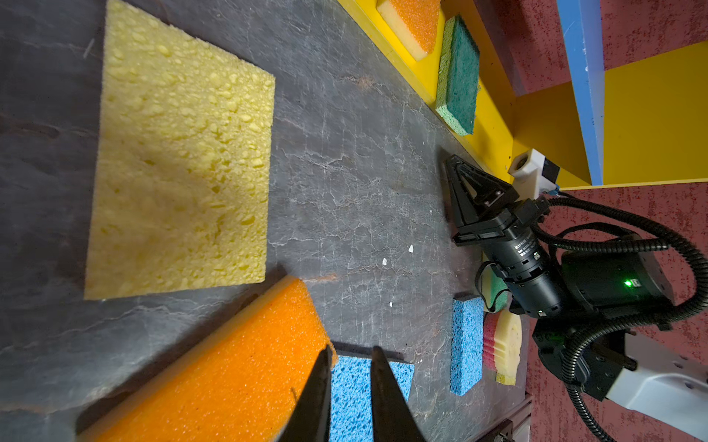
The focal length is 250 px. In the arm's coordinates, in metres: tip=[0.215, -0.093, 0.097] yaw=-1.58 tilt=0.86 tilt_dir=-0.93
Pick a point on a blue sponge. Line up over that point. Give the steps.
Blue sponge: pixel (468, 307)
Going straight down, the gripper lands at: (264, 313)
Gap right in the picture ≈ 0.305 m
Gap up in the picture ≈ -0.065 m (measured parallel to the ground, though from here the point appears above the landing spot)
Picture right, in the arm's axes = (cos(yaw), sin(yaw)) = (cos(-1.58), sin(-1.58)) = (-0.009, -1.000)
Picture up, in the arm's axes = (-sin(yaw), cos(yaw)) = (1.000, -0.009)
Move = gap right · picture right + gap up · picture up = 0.305 · (-0.009, -1.000) + (-0.065) · (1.000, -0.009) = (-0.068, -0.304) m
Goal = tip + move = (0.215, -0.093) + (-0.068, -0.304) = (0.147, -0.397) m
Length of the move = √((-0.068)² + (-0.304)²) = 0.312 m
Lined up already (within 0.02 m)? 0.312 ≥ 0.02, so no
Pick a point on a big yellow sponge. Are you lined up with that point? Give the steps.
Big yellow sponge: pixel (180, 217)
Going straight down, the gripper lands at: (264, 313)
Gap right in the picture ≈ -0.040 m
Gap up in the picture ≈ 0.053 m
Picture right, in the arm's axes = (cos(yaw), sin(yaw)) = (cos(-1.58), sin(-1.58)) = (-0.009, -1.000)
Picture up, in the arm's axes = (-sin(yaw), cos(yaw)) = (1.000, -0.009)
Move = gap right · picture right + gap up · picture up = -0.040 · (-0.009, -1.000) + 0.053 · (1.000, -0.009) = (0.053, 0.040) m
Goal = tip + move = (0.215, -0.093) + (0.053, 0.040) = (0.268, -0.053) m
Length of the move = √(0.053² + 0.040²) = 0.066 m
Lined up (within 0.02 m)? 0.066 ≥ 0.02, so no
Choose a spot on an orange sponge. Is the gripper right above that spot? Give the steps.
Orange sponge: pixel (227, 393)
Going straight down, the gripper lands at: (264, 313)
Gap right in the picture ≈ -0.020 m
Gap up in the picture ≈ -0.035 m
Picture right, in the arm's axes = (cos(yaw), sin(yaw)) = (cos(-1.58), sin(-1.58)) = (-0.009, -1.000)
Picture up, in the arm's axes = (-sin(yaw), cos(yaw)) = (1.000, -0.009)
Move = gap right · picture right + gap up · picture up = -0.020 · (-0.009, -1.000) + (-0.035) · (1.000, -0.009) = (-0.035, 0.020) m
Goal = tip + move = (0.215, -0.093) + (-0.035, 0.020) = (0.180, -0.073) m
Length of the move = √((-0.035)² + 0.020²) = 0.040 m
Lined up (within 0.02 m)? 0.040 ≥ 0.02, so no
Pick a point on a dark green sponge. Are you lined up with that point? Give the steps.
Dark green sponge: pixel (458, 76)
Going straight down, the gripper lands at: (264, 313)
Gap right in the picture ≈ 0.236 m
Gap up in the picture ≈ 0.215 m
Picture right, in the arm's axes = (cos(yaw), sin(yaw)) = (cos(-1.58), sin(-1.58)) = (-0.009, -1.000)
Picture up, in the arm's axes = (-sin(yaw), cos(yaw)) = (1.000, -0.009)
Move = gap right · picture right + gap up · picture up = 0.236 · (-0.009, -1.000) + 0.215 · (1.000, -0.009) = (0.213, -0.238) m
Goal = tip + move = (0.215, -0.093) + (0.213, -0.238) = (0.428, -0.331) m
Length of the move = √(0.213² + (-0.238)²) = 0.319 m
Lined up (within 0.02 m)? 0.319 ≥ 0.02, so no
